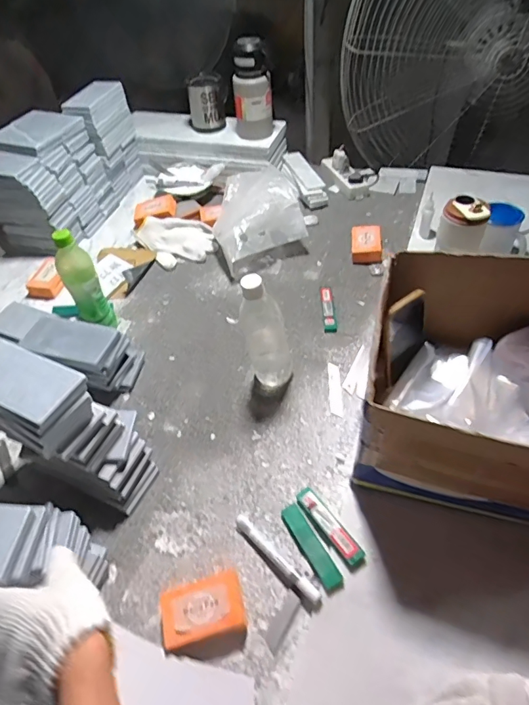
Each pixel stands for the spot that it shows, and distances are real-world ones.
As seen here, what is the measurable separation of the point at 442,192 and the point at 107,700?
1186 millimetres

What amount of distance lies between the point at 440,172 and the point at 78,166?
872 millimetres

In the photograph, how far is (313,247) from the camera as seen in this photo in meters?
1.00

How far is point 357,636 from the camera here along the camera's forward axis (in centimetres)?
50.8

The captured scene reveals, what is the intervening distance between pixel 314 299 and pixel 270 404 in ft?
0.81

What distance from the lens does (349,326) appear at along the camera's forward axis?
0.82 m

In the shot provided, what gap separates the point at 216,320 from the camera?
875 millimetres

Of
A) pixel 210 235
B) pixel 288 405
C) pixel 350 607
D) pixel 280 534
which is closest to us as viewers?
pixel 350 607

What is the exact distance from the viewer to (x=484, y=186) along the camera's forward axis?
108.7 centimetres

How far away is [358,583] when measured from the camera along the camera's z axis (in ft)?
1.77

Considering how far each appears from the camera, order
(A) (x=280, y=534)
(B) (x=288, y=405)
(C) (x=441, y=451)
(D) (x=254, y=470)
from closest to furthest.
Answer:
1. (C) (x=441, y=451)
2. (A) (x=280, y=534)
3. (D) (x=254, y=470)
4. (B) (x=288, y=405)

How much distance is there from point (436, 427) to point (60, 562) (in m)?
0.38

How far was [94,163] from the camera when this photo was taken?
3.574 ft

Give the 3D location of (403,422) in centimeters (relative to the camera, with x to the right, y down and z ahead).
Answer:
(14.5, 7.3, 46.3)

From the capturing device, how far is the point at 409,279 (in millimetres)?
664

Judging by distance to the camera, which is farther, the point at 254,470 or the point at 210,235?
the point at 210,235

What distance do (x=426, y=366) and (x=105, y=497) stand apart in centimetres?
51.1

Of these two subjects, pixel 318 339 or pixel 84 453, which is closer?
pixel 84 453

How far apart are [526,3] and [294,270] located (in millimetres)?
711

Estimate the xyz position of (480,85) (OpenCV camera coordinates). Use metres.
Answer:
(0.498, -0.617, 1.032)

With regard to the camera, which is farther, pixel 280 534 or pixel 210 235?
pixel 210 235

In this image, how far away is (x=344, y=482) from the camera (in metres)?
0.63

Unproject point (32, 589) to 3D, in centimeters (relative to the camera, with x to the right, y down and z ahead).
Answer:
(-18.9, 19.4, 36.4)
